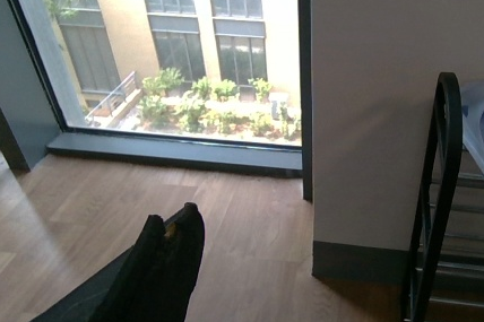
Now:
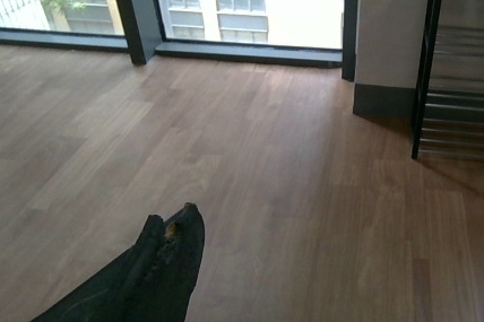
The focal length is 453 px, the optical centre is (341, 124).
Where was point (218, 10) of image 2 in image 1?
[217, 12]
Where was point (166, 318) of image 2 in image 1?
on the gripper
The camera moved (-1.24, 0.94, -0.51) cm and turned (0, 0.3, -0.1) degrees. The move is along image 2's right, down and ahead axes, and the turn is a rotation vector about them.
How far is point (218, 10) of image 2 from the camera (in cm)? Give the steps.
In image 1: (217, 12)
Lens distortion: small
Without the rotation = (217, 12) rotated by (0, -0.3, 0.1) degrees = (215, 12)
Shift in x = 215 - 218 = -3 px, too small to triangulate
Estimated depth: about 179.3 cm
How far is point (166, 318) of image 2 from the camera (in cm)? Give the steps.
In image 1: it moves with the camera, so can't triangulate
Estimated depth: about 8.4 cm
